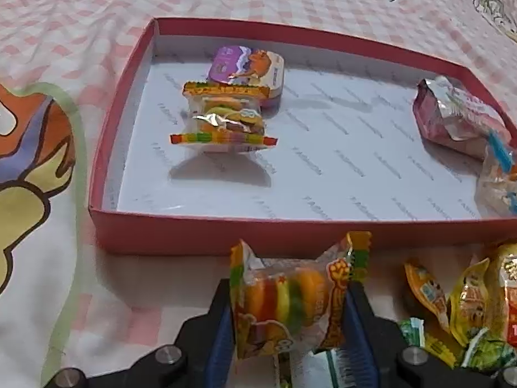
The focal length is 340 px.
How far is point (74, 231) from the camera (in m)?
0.14
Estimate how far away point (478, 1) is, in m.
0.75
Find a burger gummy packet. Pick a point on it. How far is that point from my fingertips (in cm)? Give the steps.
Where the fingertips would meet: at (286, 292), depth: about 13.1 cm
Burger gummy packet: at (287, 303), depth: about 10.4 cm
Ahead = object depth - fingertip depth = 10.4 - 13.1 = -2.7 cm
Right of the fingertips: about 0.0 cm
Down from the fingertips: about -0.4 cm
Distance = sqrt(ahead^2 + right^2 + down^2) = sqrt((-2.7)^2 + 0.0^2 + (-0.4)^2) = 2.7 cm
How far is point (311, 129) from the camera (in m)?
0.21
